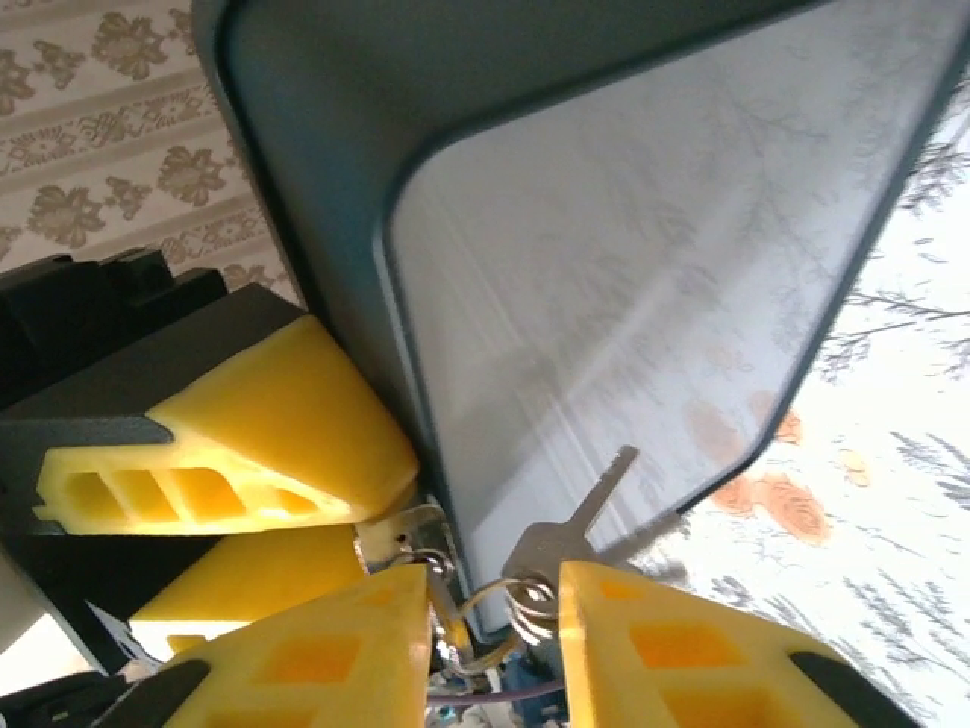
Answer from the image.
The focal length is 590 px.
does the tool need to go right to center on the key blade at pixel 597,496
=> yes
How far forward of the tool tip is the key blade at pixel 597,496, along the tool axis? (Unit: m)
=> 0.026m
